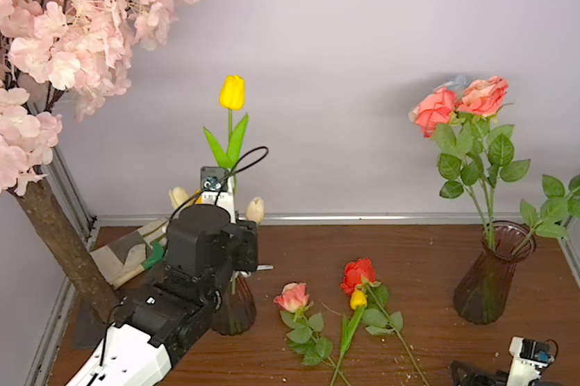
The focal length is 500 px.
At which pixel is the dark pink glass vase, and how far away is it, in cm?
(481, 295), 101.7 cm
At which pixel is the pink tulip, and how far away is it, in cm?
(336, 368), 96.9 cm
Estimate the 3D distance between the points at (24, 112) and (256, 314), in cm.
61.0
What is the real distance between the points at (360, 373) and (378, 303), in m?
0.165
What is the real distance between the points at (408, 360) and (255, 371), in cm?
30.0
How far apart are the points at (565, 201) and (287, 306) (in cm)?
54.8
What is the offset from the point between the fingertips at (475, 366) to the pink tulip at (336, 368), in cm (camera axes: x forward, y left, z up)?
10.3, 23.1, -2.4
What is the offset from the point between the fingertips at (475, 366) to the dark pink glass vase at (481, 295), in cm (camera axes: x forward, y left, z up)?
15.2, -6.7, 11.4
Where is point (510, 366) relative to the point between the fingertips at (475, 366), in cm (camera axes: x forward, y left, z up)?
-9.8, -1.9, 2.0
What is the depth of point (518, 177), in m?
0.842
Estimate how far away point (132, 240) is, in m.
1.201
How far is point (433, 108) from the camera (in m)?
0.807
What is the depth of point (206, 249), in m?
0.545
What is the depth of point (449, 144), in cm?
82.0
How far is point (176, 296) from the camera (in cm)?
57.4
